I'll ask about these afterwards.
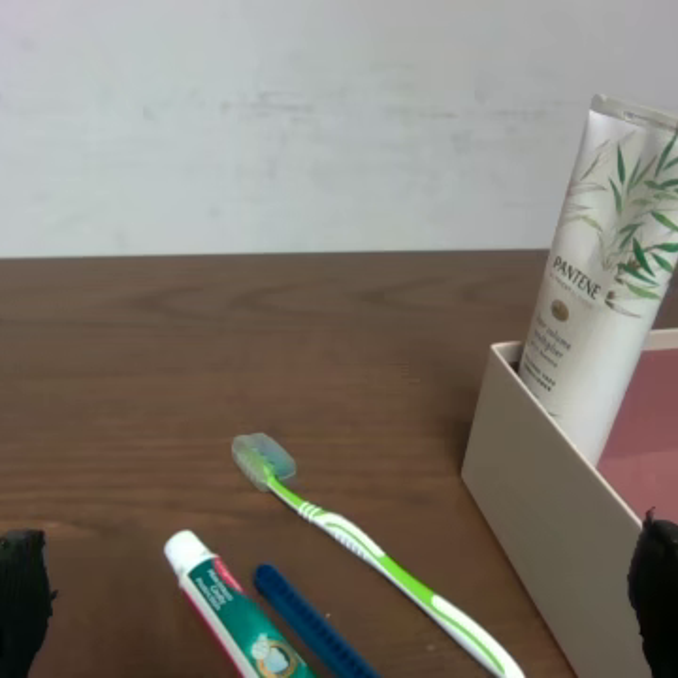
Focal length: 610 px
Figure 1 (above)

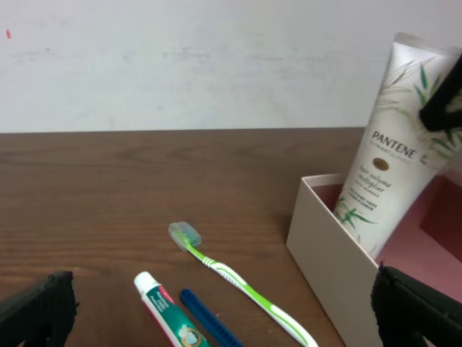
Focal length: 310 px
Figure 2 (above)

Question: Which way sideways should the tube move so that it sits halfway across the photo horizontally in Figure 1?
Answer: Left

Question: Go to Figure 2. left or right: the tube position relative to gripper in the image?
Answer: Left

